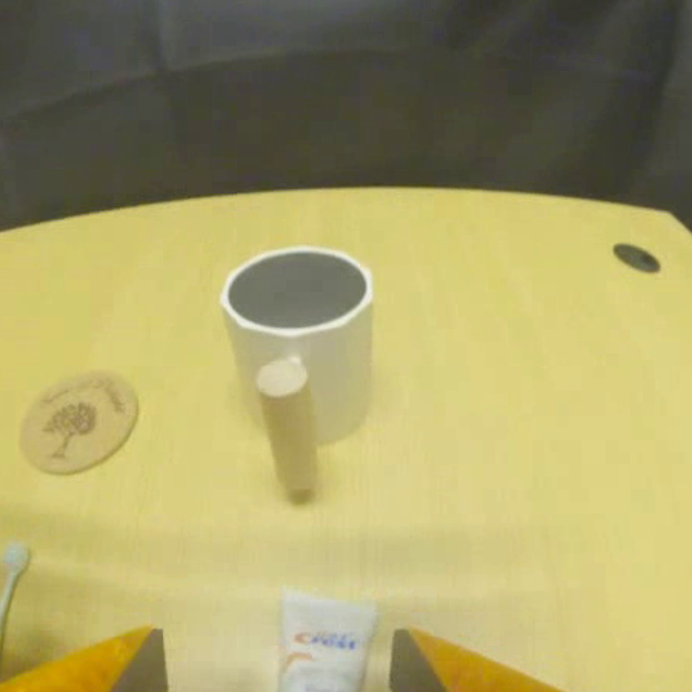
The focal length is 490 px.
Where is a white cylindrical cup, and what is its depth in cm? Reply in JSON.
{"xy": [296, 300], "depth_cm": 28.2}
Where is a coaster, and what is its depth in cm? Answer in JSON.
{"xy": [77, 428], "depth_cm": 31.7}
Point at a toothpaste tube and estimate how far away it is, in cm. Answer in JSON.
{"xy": [323, 623], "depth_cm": 20.3}
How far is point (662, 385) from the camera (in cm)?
28.5
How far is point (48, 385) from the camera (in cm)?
35.4
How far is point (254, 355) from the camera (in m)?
0.240
